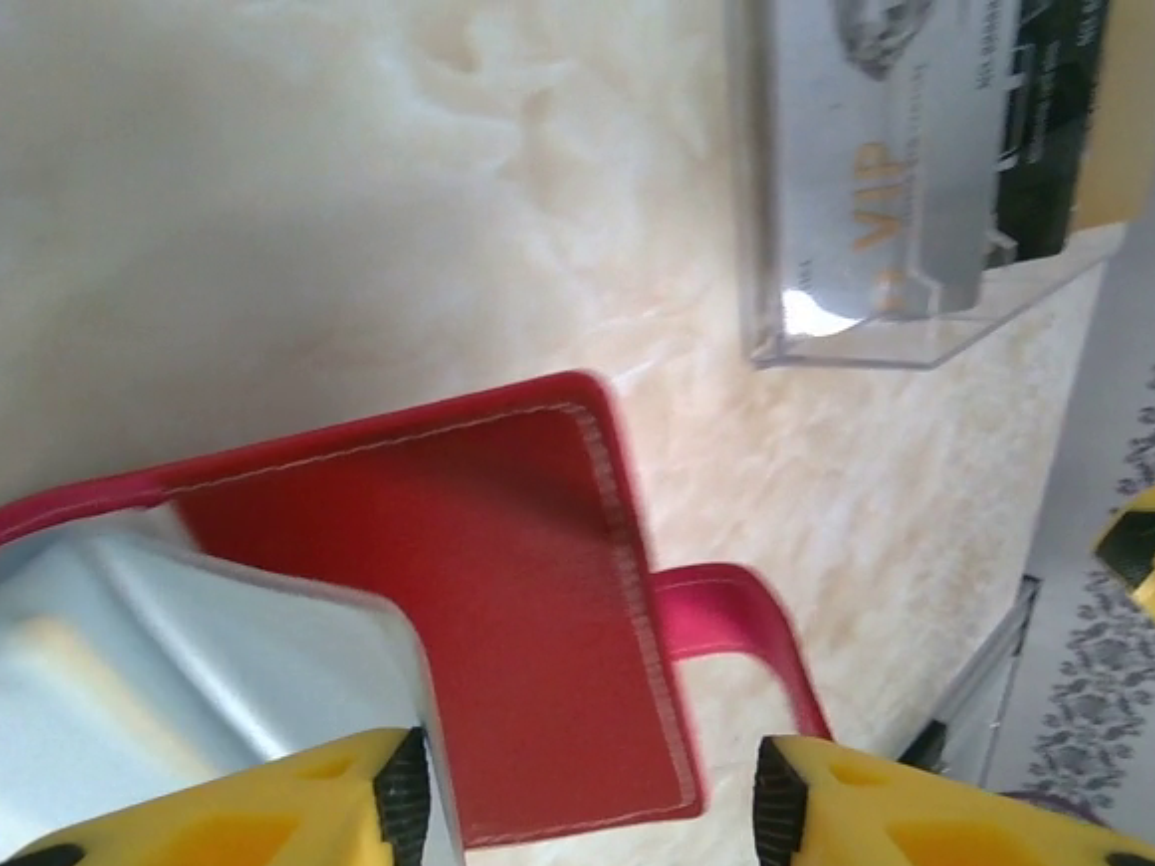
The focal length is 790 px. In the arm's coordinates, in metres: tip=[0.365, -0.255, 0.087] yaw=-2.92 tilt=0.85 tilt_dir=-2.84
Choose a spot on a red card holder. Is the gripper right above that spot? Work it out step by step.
Red card holder: pixel (476, 508)
Spot straight below the gripper: (436, 669)
Gap right in the picture ~ 0.005 m
Gap up in the picture ~ 0.024 m
Picture right, in the arm's axes = (cos(yaw), sin(yaw)) = (cos(-2.92), sin(-2.92)) = (-0.976, -0.220)
Picture up, in the arm's axes = (-sin(yaw), cos(yaw)) = (0.220, -0.976)
Move = gap right * picture right + gap up * picture up = 0.005 * (-0.976, -0.220) + 0.024 * (0.220, -0.976) = (0.000, -0.025) m
New position = tip + move = (0.365, -0.255) + (0.000, -0.025) = (0.365, -0.280) m
Distance to move = sqrt(0.000**2 + (-0.025)**2) = 0.025 m
Lined up (within 0.02 m)? 0.025 >= 0.02, so no
